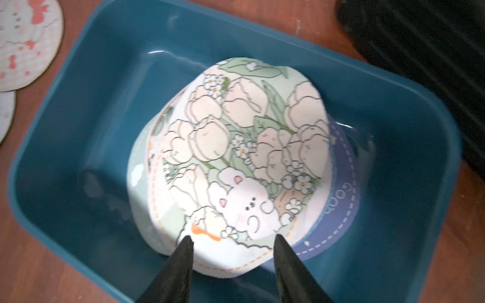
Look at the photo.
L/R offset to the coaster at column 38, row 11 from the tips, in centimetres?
31.4 centimetres to the left, approximately.
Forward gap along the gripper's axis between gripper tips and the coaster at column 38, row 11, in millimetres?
Still 264 millimetres.
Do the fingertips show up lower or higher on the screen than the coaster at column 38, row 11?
The fingertips are lower in the picture.
